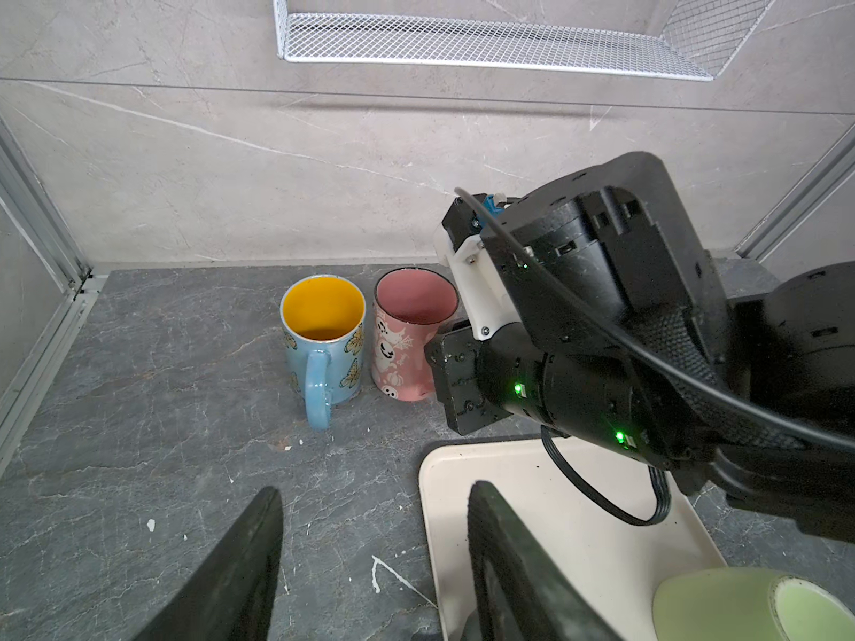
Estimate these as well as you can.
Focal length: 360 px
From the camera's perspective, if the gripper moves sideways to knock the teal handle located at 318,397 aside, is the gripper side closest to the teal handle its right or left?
Left.
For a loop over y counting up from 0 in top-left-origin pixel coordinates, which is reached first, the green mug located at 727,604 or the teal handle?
The teal handle.
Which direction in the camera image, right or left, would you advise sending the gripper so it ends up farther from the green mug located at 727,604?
Left.
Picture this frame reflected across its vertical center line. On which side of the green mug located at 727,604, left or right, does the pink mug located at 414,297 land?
Right.
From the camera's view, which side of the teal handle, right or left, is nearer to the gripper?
Right.
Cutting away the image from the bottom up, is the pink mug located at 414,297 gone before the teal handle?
No.
